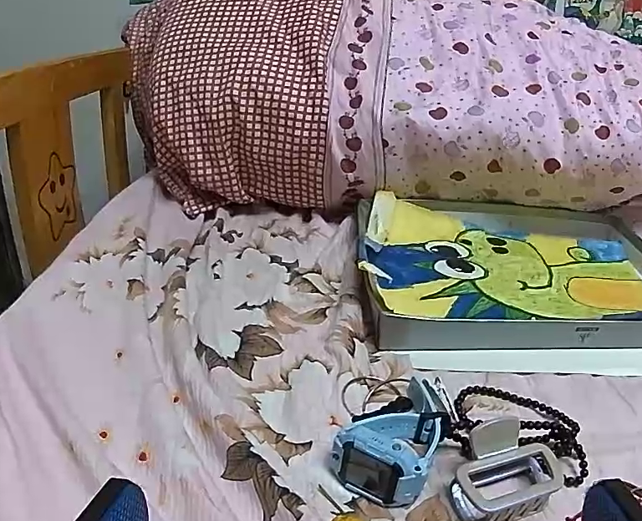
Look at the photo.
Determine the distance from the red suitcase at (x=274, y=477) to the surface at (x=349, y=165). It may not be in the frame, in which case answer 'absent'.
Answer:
absent
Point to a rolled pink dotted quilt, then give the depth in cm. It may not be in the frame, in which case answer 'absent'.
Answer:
(x=483, y=107), 53.0 cm
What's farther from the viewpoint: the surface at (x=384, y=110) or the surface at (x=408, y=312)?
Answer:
The surface at (x=384, y=110)
